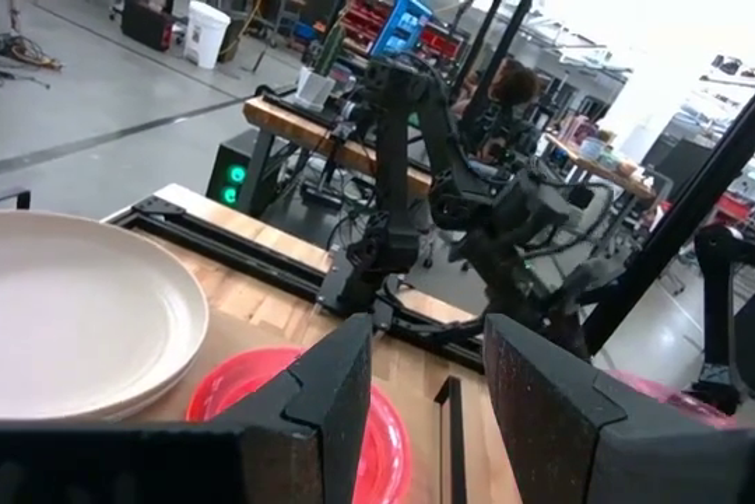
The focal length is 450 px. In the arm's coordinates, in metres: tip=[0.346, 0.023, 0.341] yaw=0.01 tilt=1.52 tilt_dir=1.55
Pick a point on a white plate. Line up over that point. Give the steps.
White plate: at (74, 303)
Going straight down, the gripper lands: below the image
Error right in the image ≈ -0.190 m
Error up in the image ≈ 0.202 m
Image right, in the arm's axes = (cos(yaw), sin(yaw)) = (cos(0.01), sin(0.01)) = (1.000, 0.010)
Image up, in the arm's axes = (-sin(yaw), cos(yaw)) = (-0.010, 1.000)
Move = error right × image right + error up × image up = -0.190 × (1.000, 0.010) + 0.202 × (-0.010, 1.000) = (-0.192, 0.200) m
Goal = tip + move = (0.346, 0.023) + (-0.192, 0.200) = (0.154, 0.223) m
Distance to move = √((-0.192)² + 0.200²) = 0.277 m
Lined up to begin with (within 0.02 m)? 0.277 ≥ 0.02, so no
